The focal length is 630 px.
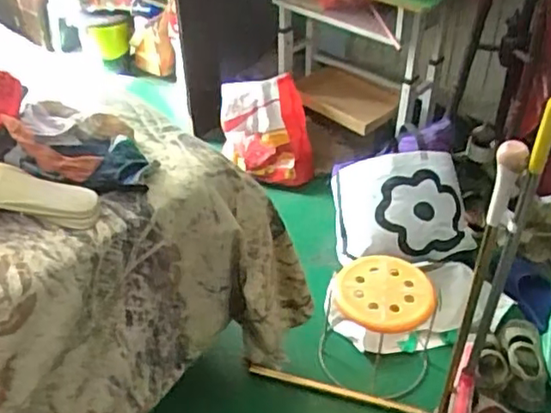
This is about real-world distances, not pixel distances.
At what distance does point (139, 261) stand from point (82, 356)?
19.0 cm

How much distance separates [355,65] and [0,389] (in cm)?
169.9

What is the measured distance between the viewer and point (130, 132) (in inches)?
45.50

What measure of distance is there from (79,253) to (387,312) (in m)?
0.755

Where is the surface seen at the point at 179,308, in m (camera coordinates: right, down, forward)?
(-0.187, 0.199, 1.218)

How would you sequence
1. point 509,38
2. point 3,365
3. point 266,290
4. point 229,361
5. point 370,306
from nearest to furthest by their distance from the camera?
point 3,365 → point 266,290 → point 370,306 → point 229,361 → point 509,38

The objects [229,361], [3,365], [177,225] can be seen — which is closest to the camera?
[3,365]

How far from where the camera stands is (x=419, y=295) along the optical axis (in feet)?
4.924

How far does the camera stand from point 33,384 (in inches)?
40.50

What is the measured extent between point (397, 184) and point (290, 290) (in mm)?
468

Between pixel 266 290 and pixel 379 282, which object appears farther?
pixel 379 282

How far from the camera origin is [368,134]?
2177 mm

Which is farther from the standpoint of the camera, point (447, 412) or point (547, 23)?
point (547, 23)

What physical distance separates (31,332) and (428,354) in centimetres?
106.1

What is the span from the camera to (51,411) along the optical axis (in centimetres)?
108.4

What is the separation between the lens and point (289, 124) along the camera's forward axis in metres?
2.156

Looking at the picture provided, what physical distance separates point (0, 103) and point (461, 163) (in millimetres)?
1374

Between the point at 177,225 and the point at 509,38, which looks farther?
the point at 509,38

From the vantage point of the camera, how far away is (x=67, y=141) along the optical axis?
1.120 m

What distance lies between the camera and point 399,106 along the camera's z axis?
2.101 meters

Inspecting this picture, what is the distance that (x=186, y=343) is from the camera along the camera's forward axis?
1301 mm

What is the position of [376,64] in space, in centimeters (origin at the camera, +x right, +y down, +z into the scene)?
(35.8, -49.8, 224.7)

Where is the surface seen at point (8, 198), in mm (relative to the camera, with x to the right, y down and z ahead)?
(-424, -11, 1005)
